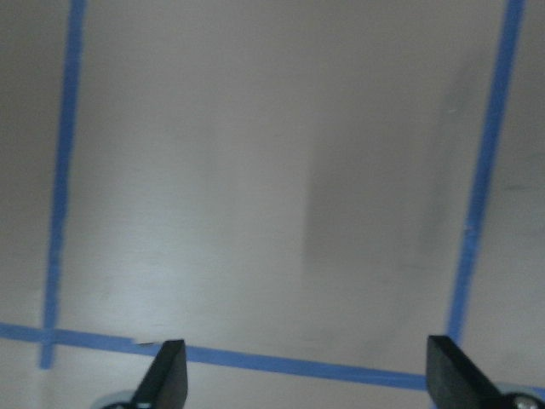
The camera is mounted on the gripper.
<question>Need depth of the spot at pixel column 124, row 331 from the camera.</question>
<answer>About 24 cm</answer>
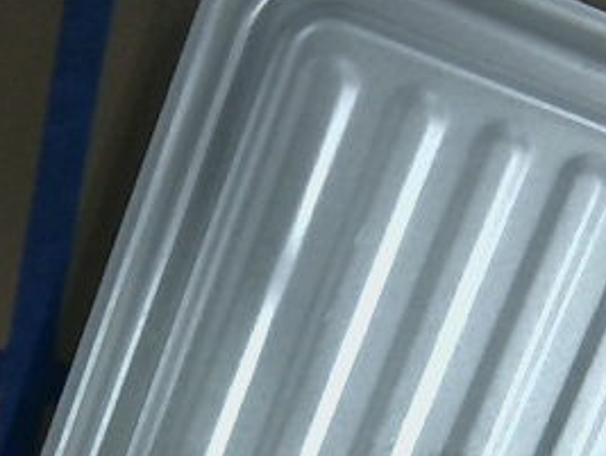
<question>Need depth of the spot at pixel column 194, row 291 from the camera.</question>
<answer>About 23 cm</answer>
